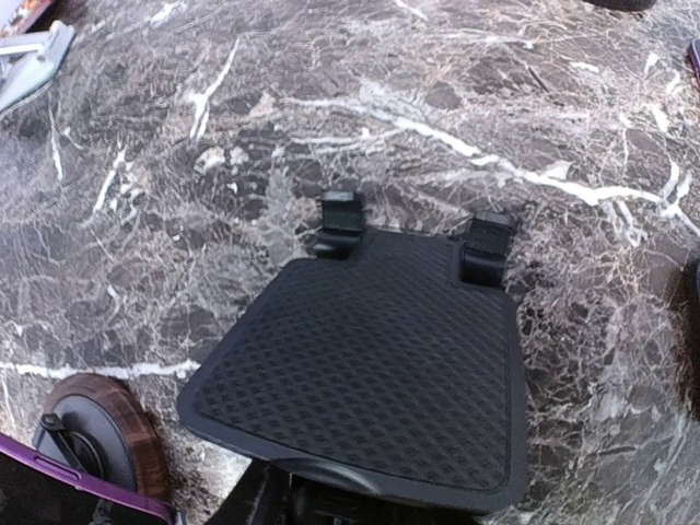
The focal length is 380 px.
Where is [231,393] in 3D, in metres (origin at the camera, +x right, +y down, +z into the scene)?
(-0.022, 0.027, 0.072)

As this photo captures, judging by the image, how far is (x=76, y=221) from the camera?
0.181 meters

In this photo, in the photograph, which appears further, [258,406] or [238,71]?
[238,71]

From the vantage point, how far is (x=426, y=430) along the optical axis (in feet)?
0.208

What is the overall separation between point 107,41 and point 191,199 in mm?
201

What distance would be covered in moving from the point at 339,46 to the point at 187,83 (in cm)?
8.9

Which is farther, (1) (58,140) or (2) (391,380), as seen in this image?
(1) (58,140)

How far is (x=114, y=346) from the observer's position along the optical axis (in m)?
0.156

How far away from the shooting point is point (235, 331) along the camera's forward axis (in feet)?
0.289

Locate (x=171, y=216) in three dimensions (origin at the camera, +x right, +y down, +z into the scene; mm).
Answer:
(-80, -23, 165)

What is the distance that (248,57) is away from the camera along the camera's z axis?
181 millimetres

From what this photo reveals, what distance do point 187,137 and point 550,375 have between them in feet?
0.644

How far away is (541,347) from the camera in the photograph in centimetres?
12.0

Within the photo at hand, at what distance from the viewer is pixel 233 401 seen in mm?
70

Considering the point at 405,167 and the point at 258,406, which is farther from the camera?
the point at 405,167

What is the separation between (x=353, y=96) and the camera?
6.31 inches

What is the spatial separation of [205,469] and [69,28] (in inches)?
14.76
